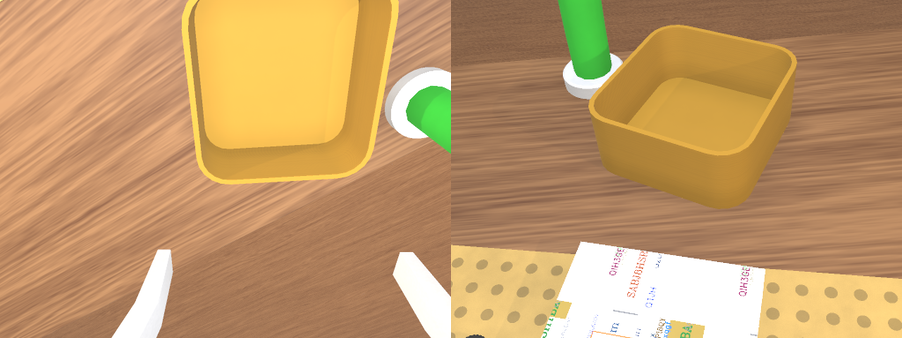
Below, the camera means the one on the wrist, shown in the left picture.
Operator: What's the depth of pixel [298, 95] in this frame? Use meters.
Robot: Close to 0.43 meters.
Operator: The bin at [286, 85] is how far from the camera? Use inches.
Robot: 16 inches.
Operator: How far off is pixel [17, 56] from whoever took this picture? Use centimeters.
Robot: Pixel [17, 56] sits about 40 centimeters away.
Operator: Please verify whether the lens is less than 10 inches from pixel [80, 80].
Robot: no
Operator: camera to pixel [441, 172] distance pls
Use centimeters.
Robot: The depth is 141 centimeters.
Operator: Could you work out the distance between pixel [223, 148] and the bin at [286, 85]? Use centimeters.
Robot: I get 12 centimeters.
